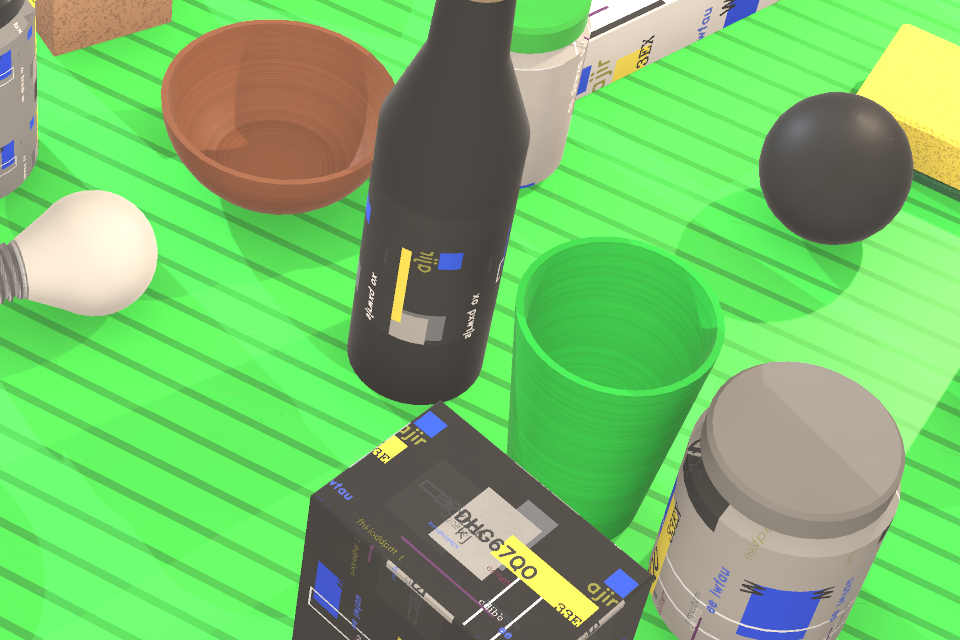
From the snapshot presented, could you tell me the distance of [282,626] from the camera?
2.850 feet

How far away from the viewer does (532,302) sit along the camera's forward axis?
86.9 cm

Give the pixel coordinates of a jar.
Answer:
(777, 507)

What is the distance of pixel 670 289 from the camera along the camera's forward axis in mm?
878

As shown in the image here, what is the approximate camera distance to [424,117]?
0.840 meters

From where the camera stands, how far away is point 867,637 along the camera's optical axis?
35.55 inches

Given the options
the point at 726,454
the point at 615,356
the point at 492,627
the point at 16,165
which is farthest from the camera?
the point at 16,165

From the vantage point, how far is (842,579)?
2.747 feet

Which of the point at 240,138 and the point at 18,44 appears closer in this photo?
the point at 18,44

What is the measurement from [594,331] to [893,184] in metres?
0.186

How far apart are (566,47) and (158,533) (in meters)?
0.283

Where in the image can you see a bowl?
[275,113]

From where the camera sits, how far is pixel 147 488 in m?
0.904

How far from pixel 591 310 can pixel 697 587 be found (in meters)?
0.121

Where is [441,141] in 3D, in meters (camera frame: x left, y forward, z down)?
(0.015, 0.842, -0.068)

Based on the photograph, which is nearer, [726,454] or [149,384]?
[726,454]

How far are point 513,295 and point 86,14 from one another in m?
0.248

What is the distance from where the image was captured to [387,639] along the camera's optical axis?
2.381 feet

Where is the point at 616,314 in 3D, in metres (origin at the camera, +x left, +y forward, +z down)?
(-0.055, 0.898, -0.002)
